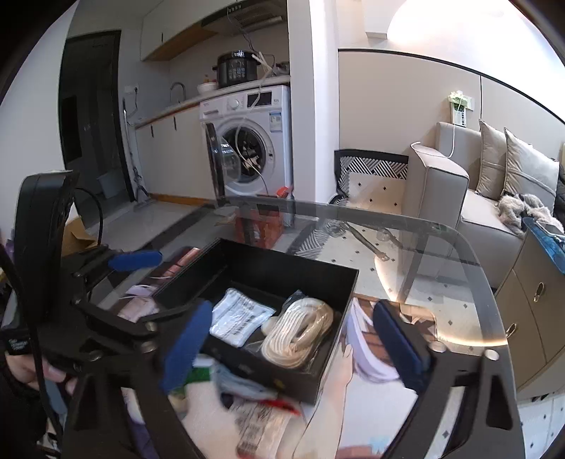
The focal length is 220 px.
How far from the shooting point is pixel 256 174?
1.20m

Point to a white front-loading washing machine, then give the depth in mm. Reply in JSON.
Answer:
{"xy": [253, 141], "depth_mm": 1103}

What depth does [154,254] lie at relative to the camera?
0.19 meters

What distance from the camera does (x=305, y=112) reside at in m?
0.94

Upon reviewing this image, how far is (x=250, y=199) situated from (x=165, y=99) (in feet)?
7.56

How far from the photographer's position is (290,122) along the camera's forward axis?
1007 mm

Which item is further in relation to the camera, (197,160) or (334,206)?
(197,160)

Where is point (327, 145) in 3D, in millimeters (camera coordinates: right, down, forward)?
(210, -603, 1207)

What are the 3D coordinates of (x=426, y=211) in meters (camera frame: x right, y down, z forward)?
(0.525, -0.131, 0.736)

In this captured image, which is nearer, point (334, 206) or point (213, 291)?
point (213, 291)

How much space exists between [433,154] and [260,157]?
3.056ft

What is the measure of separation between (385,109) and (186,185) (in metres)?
1.68

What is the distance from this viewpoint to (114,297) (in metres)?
0.27

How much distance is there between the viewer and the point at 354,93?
46.82 inches

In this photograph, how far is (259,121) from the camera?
1.01 metres

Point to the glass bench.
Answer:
[441, 247]

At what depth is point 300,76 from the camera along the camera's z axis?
32.82 inches

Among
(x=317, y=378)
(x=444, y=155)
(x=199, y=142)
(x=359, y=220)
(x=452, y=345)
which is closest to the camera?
(x=317, y=378)

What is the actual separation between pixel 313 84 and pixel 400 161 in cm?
82.8
